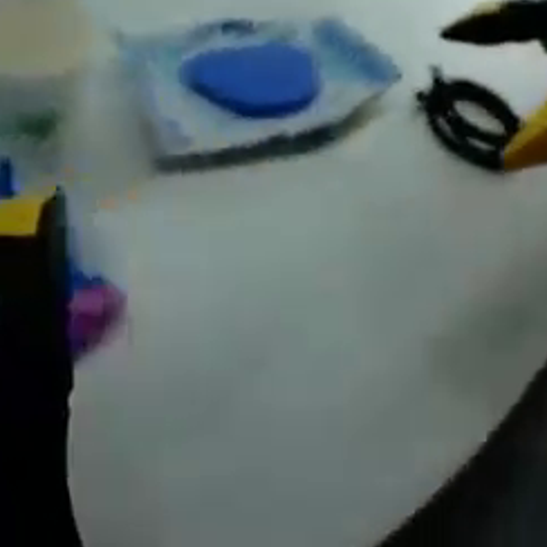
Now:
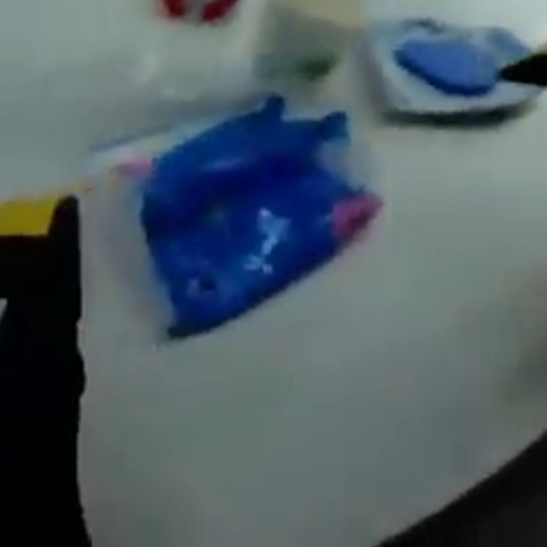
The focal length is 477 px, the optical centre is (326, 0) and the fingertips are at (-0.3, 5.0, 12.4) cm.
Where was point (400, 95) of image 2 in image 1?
[177, 134]
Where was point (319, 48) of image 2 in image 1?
[34, 103]
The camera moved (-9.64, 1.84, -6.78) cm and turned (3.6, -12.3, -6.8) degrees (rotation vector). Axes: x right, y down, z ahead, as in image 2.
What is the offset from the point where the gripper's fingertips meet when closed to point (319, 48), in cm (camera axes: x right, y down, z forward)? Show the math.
In image 1: (34, 103)
Lens distortion: too large to triangulate
Depth by eye: about 27.2 cm
Right of the camera = (x - centre x) * depth / focal length = (319 - 326) * 27.2 / 477 = -0.4 cm
Down from the camera = (y - centre y) * depth / focal length = (48 - 0) * 27.2 / 477 = 2.7 cm
From the fingertips = (right, down, depth) - fingertips = (-0.4, 2.7, 27.2) - (-0.3, 5.0, 12.4) = (-0.1, -2.3, 14.8) cm
Would the fingertips close on that exact spot? no
